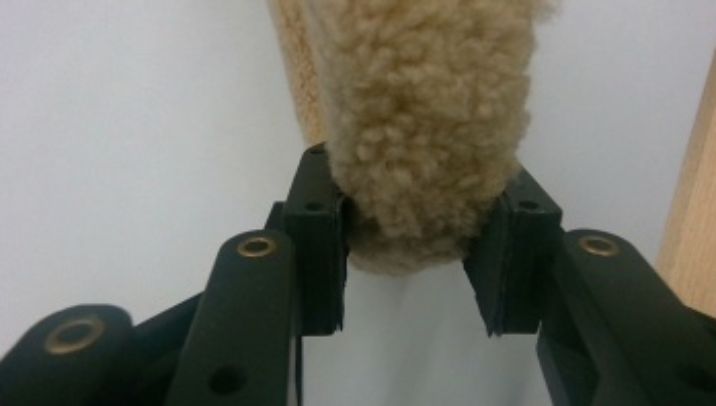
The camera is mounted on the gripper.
**Question:** I'd like the distance from the camera to the spot at (337, 224). No need to be exact.
**Answer:** 3 inches

**Question:** Give the pixel coordinates of the fleece.
**Answer:** (421, 105)

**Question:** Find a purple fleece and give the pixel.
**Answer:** not in the image

